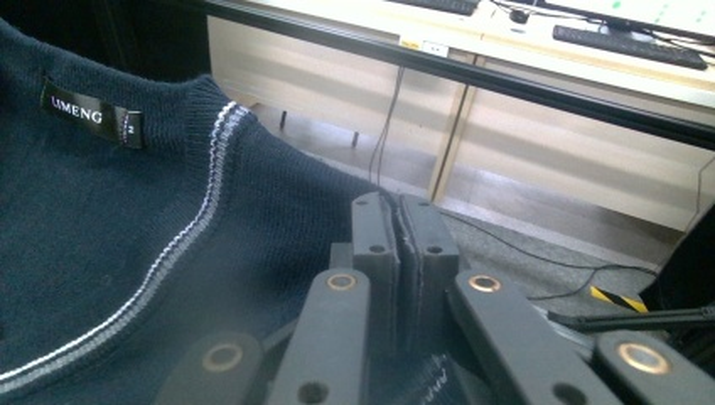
Q: the depth at point x=181, y=64? I need it in cm. No need to be exact. Digits only.
A: 127
Q: Work out how far point x=543, y=336 is from the camera's viewpoint. I need it in cm. No need to be exact. Digits only.
A: 6
Q: Say the depth of point x=601, y=328. I need it in cm. No need to be exact. Digits only.
A: 110
